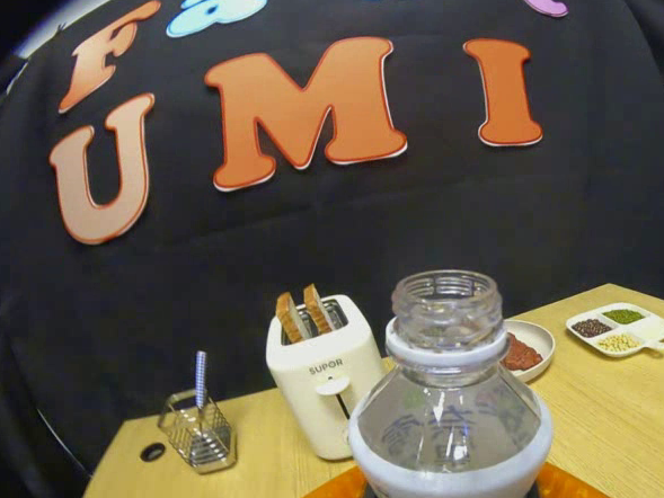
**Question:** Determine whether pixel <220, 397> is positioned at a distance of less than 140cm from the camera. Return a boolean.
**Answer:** true

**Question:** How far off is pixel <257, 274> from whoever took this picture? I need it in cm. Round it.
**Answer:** 61cm

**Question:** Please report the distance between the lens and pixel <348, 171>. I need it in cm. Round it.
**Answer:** 61cm

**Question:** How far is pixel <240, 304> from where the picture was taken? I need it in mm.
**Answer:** 615mm

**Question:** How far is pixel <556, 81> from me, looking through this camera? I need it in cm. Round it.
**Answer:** 63cm

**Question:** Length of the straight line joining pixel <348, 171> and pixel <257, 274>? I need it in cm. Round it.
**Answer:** 24cm

